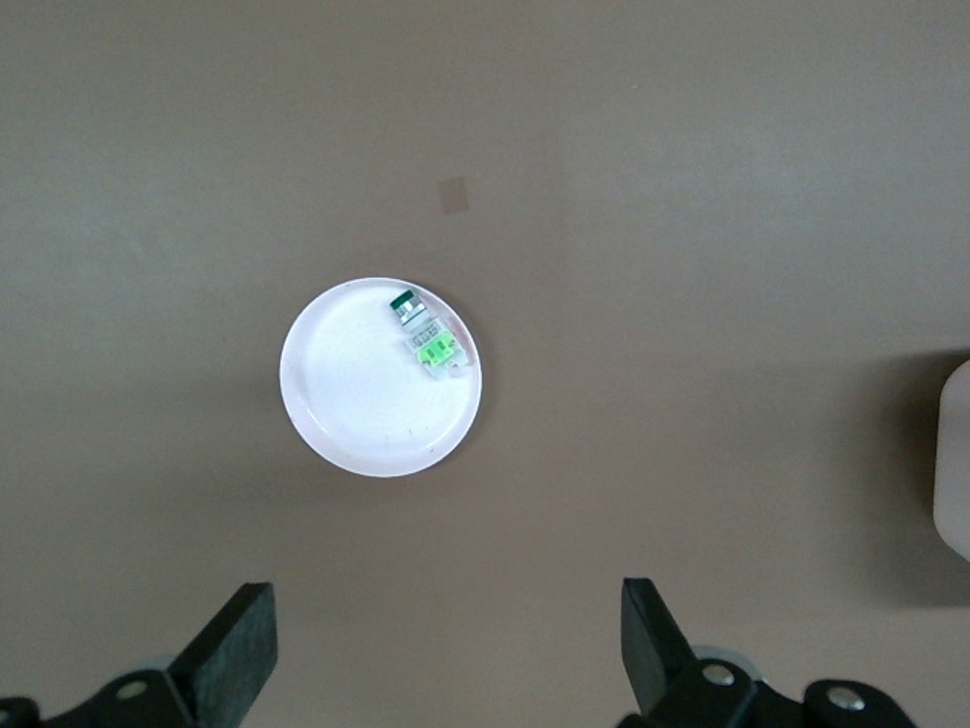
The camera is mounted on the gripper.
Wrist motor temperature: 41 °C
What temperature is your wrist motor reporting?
My wrist motor is reporting 41 °C.
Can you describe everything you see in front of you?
A round white plate sits on a plain grey-brown surface, holding a small clear and white item with a bright green patch and a dark green end. Two black gripper fingers reach in from the bottom edge, and part of a pale, rounded object shows at the right edge. There is also a small, slightly darker square mark on the surface beyond the plate.
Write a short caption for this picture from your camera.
A robot gripper faces a round white dish with a small green-marked item on it.
Do I correct left or right to get aligned with the white plate near <358, 417>?
left
Tell me the along-axis distance from the gripper's tips to the white plate near <358, 417>.
0.397 meters
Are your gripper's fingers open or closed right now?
They are open, with a wide gap between them.
